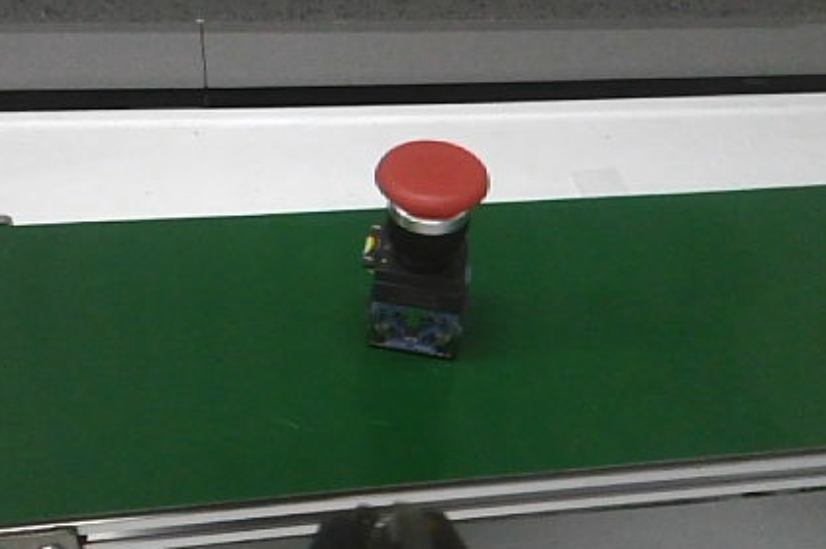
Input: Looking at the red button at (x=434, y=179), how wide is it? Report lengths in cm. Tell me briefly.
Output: The estimated width of the red button at (x=434, y=179) is 4 cm.
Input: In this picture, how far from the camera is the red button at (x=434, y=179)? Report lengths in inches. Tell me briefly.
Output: Looking through the camera, the red button at (x=434, y=179) is about 13 in away.
